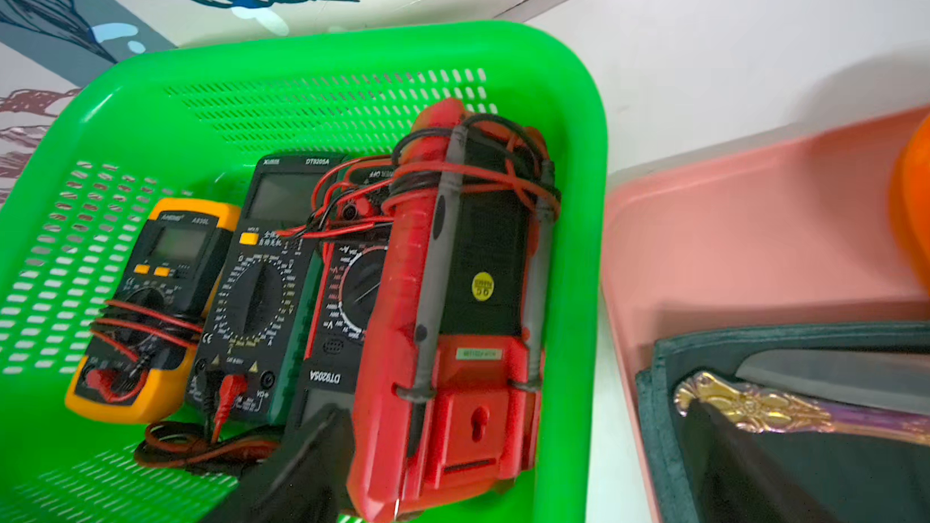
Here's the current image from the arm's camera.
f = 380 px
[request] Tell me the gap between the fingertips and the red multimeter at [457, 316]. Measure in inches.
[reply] 2.8 inches away.
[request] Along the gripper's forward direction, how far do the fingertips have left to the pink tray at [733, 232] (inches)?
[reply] Looks like 5.1 inches.
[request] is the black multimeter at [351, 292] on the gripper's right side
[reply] No.
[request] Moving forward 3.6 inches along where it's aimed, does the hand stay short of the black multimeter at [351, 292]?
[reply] Yes.
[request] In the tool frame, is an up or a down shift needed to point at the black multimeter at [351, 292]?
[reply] Move down.
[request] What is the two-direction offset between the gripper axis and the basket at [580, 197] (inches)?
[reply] It's 1.0 inches right and 0.9 inches up.
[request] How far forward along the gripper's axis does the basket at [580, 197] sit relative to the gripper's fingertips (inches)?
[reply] 3.0 inches ahead.
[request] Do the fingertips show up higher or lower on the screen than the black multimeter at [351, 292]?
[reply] In the picture, the fingertips appear lower than the black multimeter at [351, 292].
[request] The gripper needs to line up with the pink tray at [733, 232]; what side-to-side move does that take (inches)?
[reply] It comes to 4.9 inches right.
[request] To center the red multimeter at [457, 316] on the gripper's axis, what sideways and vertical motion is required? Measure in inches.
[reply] You'd move 1.0 inches left and 0.9 inches down.
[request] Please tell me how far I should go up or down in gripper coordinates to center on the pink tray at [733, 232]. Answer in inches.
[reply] Shift 0.9 inches down.
